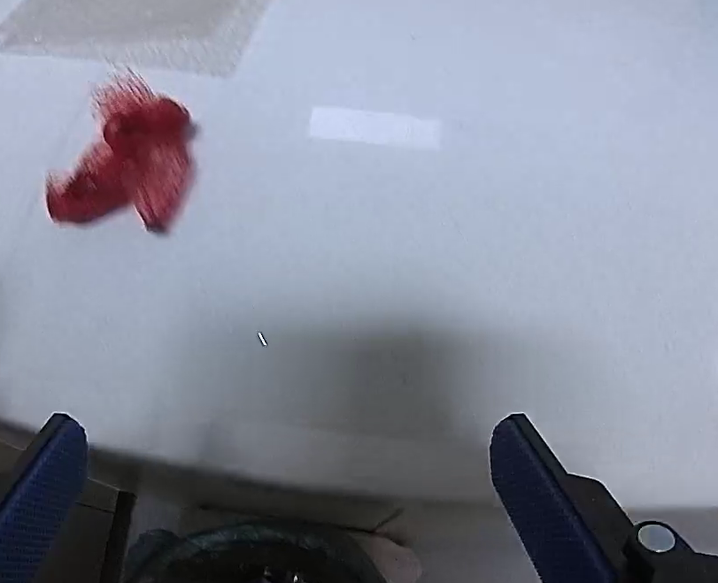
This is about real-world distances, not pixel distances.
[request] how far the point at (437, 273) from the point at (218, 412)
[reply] Looks like 9.6 cm.
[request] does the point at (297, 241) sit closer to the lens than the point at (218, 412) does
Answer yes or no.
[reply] No
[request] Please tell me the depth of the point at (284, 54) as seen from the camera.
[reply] About 26.7 cm from the camera.
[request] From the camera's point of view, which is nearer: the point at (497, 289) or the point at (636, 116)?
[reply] It's the point at (497, 289).
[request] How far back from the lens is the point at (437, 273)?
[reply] It's about 20.8 cm away.
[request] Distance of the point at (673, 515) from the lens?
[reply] Roughly 16.8 cm.
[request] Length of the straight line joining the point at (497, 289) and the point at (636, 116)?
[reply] Looks like 14.3 cm.
